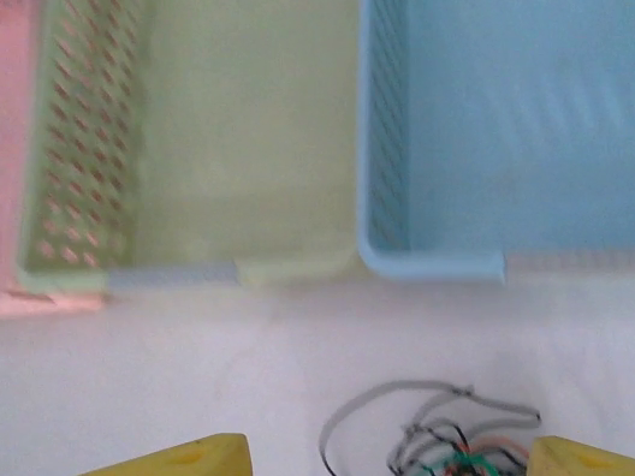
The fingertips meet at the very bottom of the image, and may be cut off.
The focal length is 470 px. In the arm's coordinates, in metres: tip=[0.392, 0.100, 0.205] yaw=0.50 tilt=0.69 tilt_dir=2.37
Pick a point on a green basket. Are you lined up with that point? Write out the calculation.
Green basket: at (194, 150)
Going straight down, the gripper lands at: (463, 406)
Offset right in the image ≈ -0.192 m
Offset up in the image ≈ 0.180 m
Image right, in the arm's axes = (cos(yaw), sin(yaw)) = (cos(0.50), sin(0.50)) = (0.878, 0.479)
Image up, in the arm's axes = (-sin(yaw), cos(yaw)) = (-0.479, 0.878)
Move = offset right * image right + offset up * image up = -0.192 * (0.878, 0.479) + 0.180 * (-0.479, 0.878) = (-0.255, 0.066) m
Target = tip + move = (0.392, 0.100) + (-0.255, 0.066) = (0.137, 0.166) m
Distance to move = sqrt((-0.255)^2 + 0.066^2) = 0.263 m
Lined up (within 0.02 m)? 0.263 >= 0.02, so no
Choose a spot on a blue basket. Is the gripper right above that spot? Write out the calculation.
Blue basket: at (557, 135)
Going straight down, the gripper lands at: (463, 406)
Offset right in the image ≈ 0.060 m
Offset up in the image ≈ 0.161 m
Image right, in the arm's axes = (cos(yaw), sin(yaw)) = (cos(0.50), sin(0.50)) = (0.878, 0.479)
Image up, in the arm's axes = (-sin(yaw), cos(yaw)) = (-0.479, 0.878)
Move = offset right * image right + offset up * image up = 0.060 * (0.878, 0.479) + 0.161 * (-0.479, 0.878) = (-0.024, 0.170) m
Target = tip + move = (0.392, 0.100) + (-0.024, 0.170) = (0.368, 0.270) m
Distance to move = sqrt((-0.024)^2 + 0.170^2) = 0.172 m
Lined up (within 0.02 m)? 0.172 >= 0.02, so no
